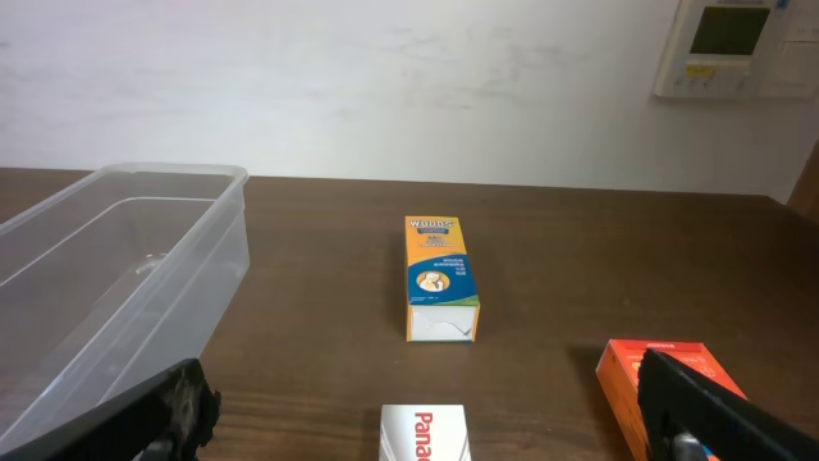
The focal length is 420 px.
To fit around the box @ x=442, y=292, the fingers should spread 56 millimetres.
